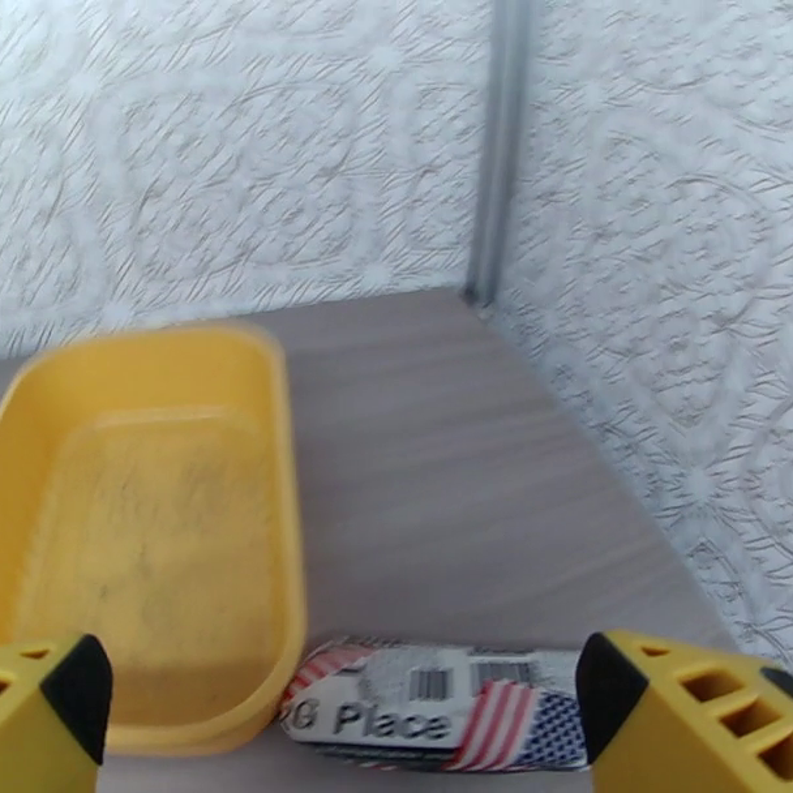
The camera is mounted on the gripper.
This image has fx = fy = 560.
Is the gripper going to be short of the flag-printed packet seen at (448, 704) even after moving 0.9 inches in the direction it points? Yes.
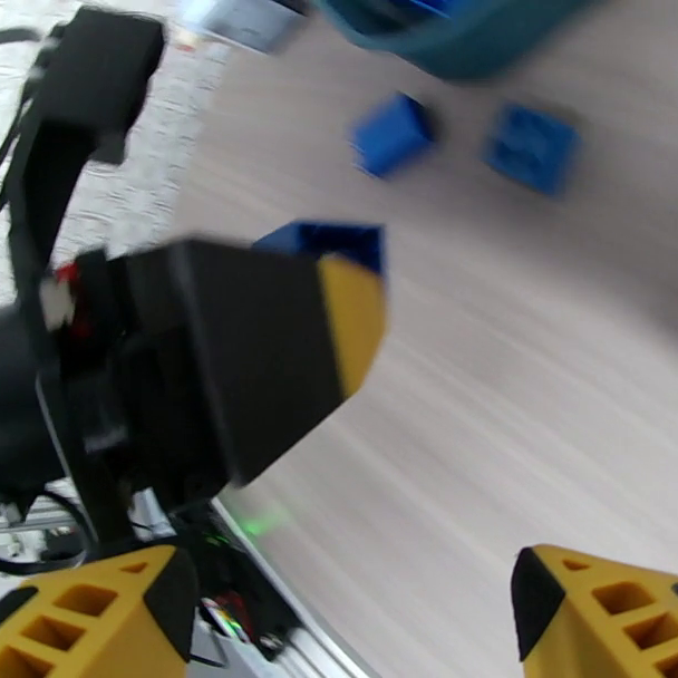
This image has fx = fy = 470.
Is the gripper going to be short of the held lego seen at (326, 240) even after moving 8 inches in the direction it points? No.
